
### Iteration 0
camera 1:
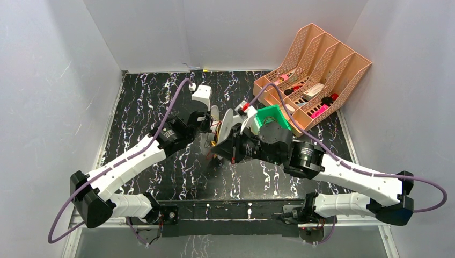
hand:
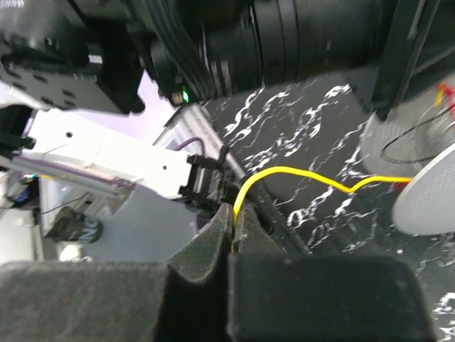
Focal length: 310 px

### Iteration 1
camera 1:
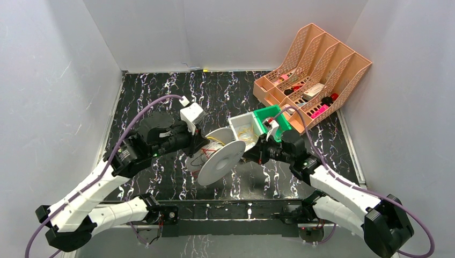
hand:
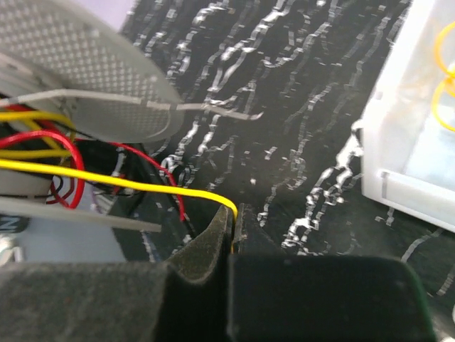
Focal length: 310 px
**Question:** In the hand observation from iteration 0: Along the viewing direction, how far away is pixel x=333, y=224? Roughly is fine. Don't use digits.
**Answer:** Forty-four centimetres.

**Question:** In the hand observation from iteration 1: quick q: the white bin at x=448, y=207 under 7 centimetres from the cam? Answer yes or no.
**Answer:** No.

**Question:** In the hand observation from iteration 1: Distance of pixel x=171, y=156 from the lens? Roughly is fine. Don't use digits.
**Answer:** Forty-four centimetres.

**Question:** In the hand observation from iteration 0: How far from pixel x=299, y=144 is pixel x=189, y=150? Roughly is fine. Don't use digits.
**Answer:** Twenty-eight centimetres.

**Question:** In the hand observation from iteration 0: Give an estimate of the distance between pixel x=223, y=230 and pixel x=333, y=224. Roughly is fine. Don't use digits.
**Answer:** Thirty-eight centimetres.

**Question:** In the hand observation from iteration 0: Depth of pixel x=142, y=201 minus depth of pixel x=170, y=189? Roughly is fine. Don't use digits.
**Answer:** Thirty-two centimetres.

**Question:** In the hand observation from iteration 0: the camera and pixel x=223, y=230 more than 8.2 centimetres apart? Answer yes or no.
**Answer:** Yes.

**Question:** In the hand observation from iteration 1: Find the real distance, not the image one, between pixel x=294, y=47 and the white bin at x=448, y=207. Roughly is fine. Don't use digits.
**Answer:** Twenty-three centimetres.

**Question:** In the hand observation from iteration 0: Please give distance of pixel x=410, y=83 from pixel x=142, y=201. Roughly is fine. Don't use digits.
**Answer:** Sixty-seven centimetres.

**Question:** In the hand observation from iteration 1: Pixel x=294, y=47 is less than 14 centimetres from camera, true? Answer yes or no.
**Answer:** No.

